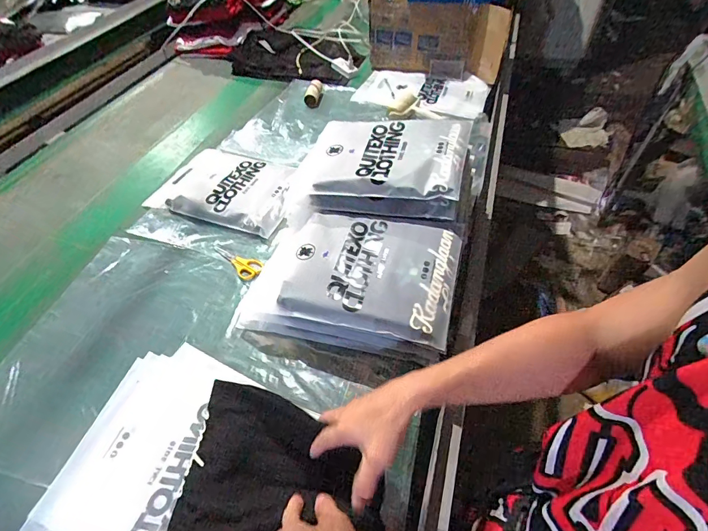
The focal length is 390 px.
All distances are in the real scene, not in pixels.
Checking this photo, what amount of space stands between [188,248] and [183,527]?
529 mm

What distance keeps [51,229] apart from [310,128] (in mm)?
696

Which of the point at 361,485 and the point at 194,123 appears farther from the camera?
the point at 194,123

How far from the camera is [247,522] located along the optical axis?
478mm

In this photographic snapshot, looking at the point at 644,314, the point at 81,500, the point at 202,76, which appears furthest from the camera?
the point at 202,76

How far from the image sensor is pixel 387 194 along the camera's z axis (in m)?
0.702

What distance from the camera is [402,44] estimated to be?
1252mm

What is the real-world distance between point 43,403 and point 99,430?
0.138m

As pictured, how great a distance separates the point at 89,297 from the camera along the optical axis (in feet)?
2.525

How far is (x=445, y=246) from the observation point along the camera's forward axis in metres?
0.667

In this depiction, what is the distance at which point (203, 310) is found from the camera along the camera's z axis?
73.6 cm

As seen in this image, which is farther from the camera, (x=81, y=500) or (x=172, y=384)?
(x=172, y=384)

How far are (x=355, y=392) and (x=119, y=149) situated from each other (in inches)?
40.14

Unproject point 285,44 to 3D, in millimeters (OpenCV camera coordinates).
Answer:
(-272, -873, 1529)

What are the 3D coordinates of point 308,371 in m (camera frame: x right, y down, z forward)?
(-0.075, 0.176, 0.637)

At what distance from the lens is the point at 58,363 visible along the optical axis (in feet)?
2.256

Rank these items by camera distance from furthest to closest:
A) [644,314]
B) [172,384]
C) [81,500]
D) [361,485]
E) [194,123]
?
[194,123] → [172,384] → [81,500] → [361,485] → [644,314]

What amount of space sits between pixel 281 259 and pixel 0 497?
52.8cm

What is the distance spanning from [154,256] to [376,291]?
0.519m

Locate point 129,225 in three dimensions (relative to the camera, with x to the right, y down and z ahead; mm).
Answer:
(-520, -92, 897)

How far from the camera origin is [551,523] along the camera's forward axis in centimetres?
34.2

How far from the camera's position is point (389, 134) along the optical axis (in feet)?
2.609
